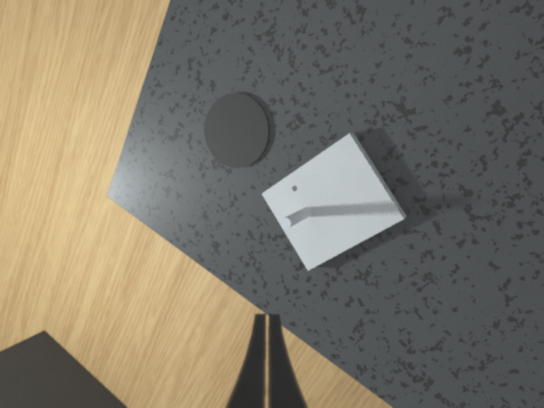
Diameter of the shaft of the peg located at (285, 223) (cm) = 1.1
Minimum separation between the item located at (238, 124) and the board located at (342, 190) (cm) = 3.7
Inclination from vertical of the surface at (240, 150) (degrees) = 90
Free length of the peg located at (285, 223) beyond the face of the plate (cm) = 5.9
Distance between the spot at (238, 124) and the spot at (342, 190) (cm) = 14.4
